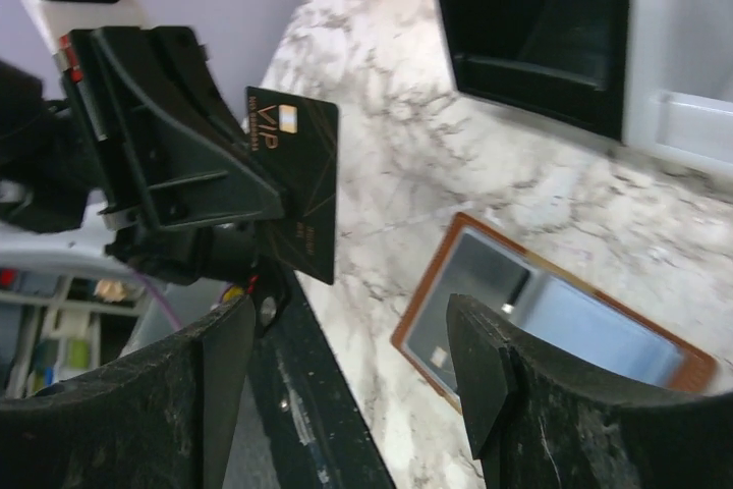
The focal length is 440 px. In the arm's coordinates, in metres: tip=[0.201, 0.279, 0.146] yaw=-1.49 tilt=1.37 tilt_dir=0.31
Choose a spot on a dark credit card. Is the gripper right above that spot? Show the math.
Dark credit card: at (291, 119)
Where the gripper would land: (551, 344)
Offset right in the image ≈ -0.024 m
Offset up in the image ≈ 0.081 m
Image right, in the arm's axes = (cos(yaw), sin(yaw)) = (cos(-1.49), sin(-1.49)) = (0.081, -0.997)
Image up, in the arm's axes = (-sin(yaw), cos(yaw)) = (0.997, 0.081)
Move = offset right × image right + offset up × image up = -0.024 × (0.081, -0.997) + 0.081 × (0.997, 0.081) = (0.079, 0.030) m
Goal = tip + move = (0.201, 0.279) + (0.079, 0.030) = (0.280, 0.309) m
Distance to move = √(0.079² + 0.030²) = 0.085 m
Lined up (within 0.02 m)? 0.085 ≥ 0.02, so no
